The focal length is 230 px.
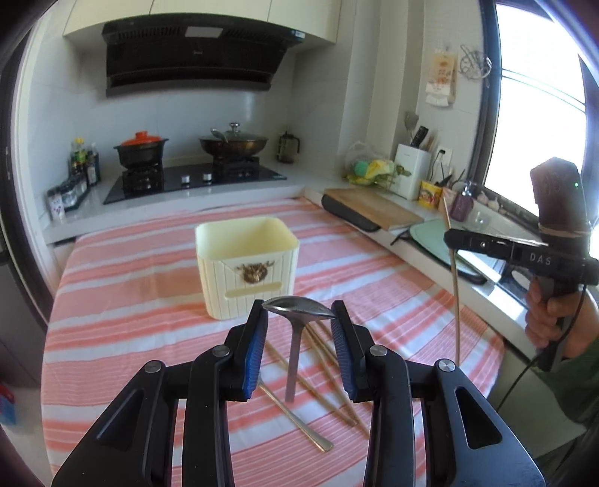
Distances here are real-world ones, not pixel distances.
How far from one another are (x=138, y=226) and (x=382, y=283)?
0.705 m

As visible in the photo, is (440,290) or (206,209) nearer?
(440,290)

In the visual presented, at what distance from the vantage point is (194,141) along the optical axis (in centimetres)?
107.7

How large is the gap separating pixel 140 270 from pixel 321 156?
992 mm

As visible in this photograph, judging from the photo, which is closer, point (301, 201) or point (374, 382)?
point (374, 382)

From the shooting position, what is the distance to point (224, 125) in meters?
1.119

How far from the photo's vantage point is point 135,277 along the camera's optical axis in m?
0.408

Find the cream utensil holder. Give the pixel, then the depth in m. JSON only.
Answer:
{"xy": [247, 270], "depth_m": 0.335}

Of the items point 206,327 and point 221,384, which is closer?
point 221,384

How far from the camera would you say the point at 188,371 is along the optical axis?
69 mm

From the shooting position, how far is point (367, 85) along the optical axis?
2.975 ft

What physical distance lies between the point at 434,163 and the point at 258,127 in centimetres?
99.2

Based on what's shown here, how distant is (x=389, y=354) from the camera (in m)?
0.076

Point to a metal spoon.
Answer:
[294,356]

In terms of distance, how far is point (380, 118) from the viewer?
96.5 cm

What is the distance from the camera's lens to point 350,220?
28.78 inches

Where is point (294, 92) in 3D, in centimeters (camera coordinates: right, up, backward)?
(-1.8, 94.6, -117.8)

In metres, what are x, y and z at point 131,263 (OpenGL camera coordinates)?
(-0.392, -0.035, -0.445)

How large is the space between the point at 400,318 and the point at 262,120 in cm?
128.0
